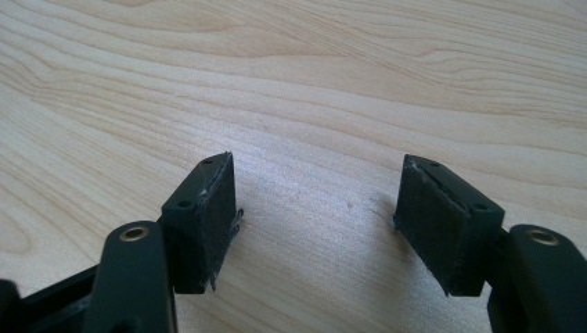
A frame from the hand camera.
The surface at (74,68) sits 14 centimetres from the camera.
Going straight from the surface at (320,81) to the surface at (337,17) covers 5 centimetres.
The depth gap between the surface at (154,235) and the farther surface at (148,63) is 8 centimetres.
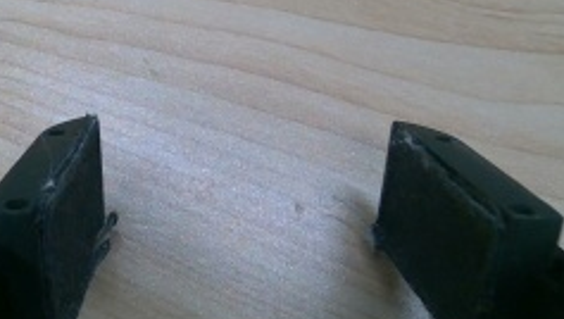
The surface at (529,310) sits 8 centimetres from the camera.
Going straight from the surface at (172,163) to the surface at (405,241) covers 5 centimetres.
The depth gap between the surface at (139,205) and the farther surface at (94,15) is 2 centimetres.
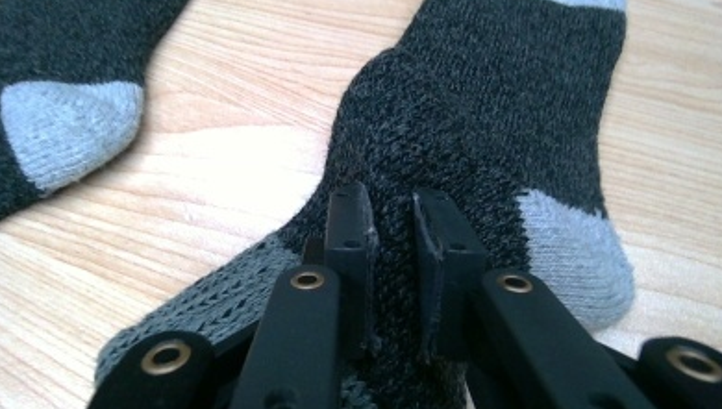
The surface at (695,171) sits 16 centimetres from the camera.
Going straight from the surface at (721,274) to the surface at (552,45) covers 11 centimetres.
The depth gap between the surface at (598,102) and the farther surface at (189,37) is 3 centimetres.
